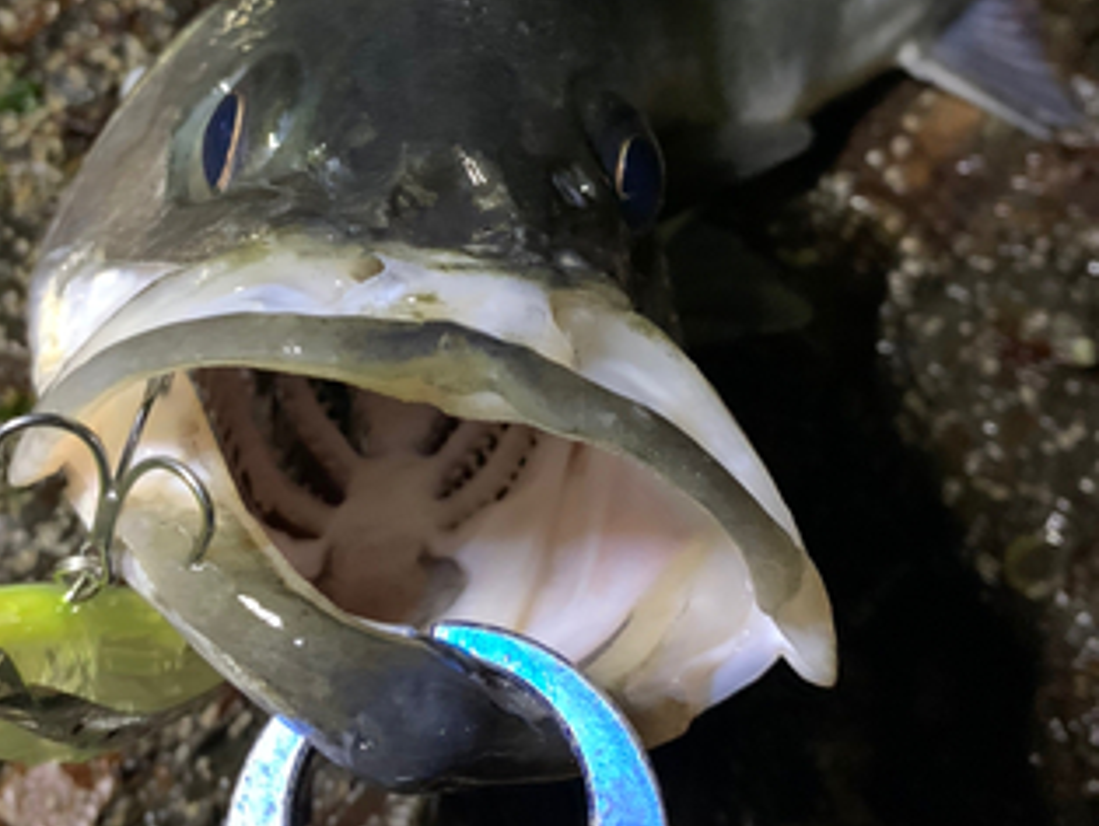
The distance of the fishing lure seen at <5, 666> from the treble hook seen at <110, 488> is about 24 mm.
The depth of the treble hook is 196 mm.
The distance of the spot at pixel <155, 803> from the spot at pixel <411, 295> is about 118 mm.
In this image, the depth of the fishing lure seen at <5, 666> is roughly 194 mm.
distance from the spot at pixel <624, 148> to the spot at pixel <323, 519> is roughly 73 mm
Of the spot at pixel <411, 295> and the spot at pixel <155, 803>, the one with the larger depth is the spot at pixel <155, 803>.
The spot at pixel <624, 148> sits 249 mm from the camera.
